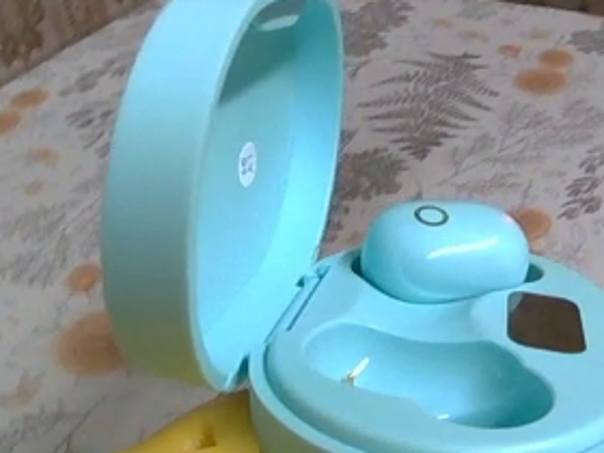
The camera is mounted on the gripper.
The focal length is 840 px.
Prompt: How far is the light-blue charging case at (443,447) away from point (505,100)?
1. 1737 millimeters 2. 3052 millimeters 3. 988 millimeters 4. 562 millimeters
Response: 4

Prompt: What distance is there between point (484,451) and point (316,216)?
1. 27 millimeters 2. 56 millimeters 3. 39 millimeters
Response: 2

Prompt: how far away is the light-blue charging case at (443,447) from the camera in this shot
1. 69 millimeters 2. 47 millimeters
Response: 1

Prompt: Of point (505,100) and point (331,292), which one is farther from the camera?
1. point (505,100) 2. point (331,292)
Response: 1

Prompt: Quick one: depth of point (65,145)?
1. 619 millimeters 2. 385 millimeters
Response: 1

